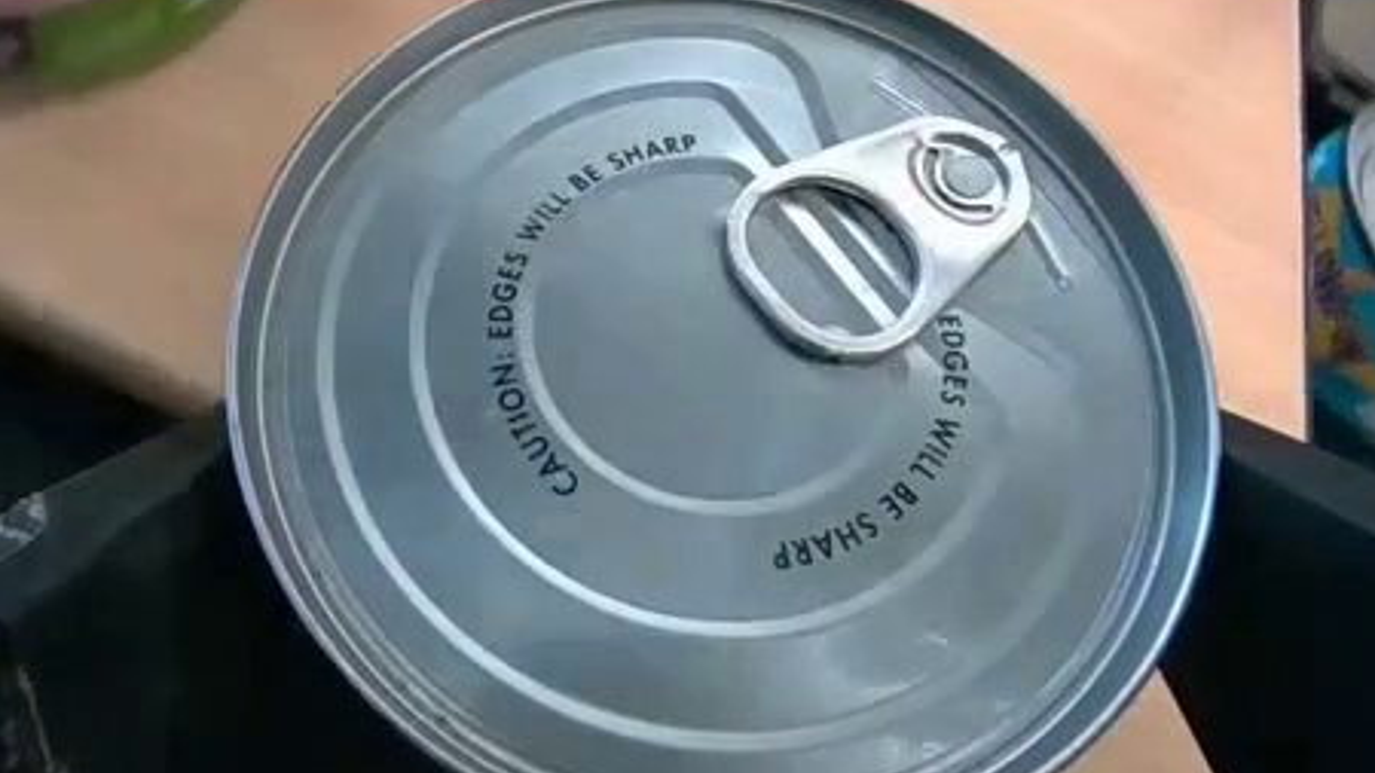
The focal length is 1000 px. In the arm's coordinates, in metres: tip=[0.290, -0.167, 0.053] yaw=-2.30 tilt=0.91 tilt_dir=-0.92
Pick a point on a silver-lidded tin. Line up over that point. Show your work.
Silver-lidded tin: at (722, 365)
Where the gripper would land: (724, 430)
Offset right in the image ≈ -0.008 m
Offset up in the image ≈ -0.003 m
Image right, in the arm's axes = (cos(yaw), sin(yaw)) = (cos(-2.30), sin(-2.30)) = (-0.666, -0.746)
Image up, in the arm's axes = (-sin(yaw), cos(yaw)) = (0.746, -0.666)
Move = offset right * image right + offset up * image up = -0.008 * (-0.666, -0.746) + (-0.003) * (0.746, -0.666) = (0.003, 0.008) m
New position = tip + move = (0.290, -0.167) + (0.003, 0.008) = (0.293, -0.159) m
Length of the move = sqrt(0.003^2 + 0.008^2) = 0.009 m
Lined up already (within 0.02 m)? 0.009 < 0.02, so yes
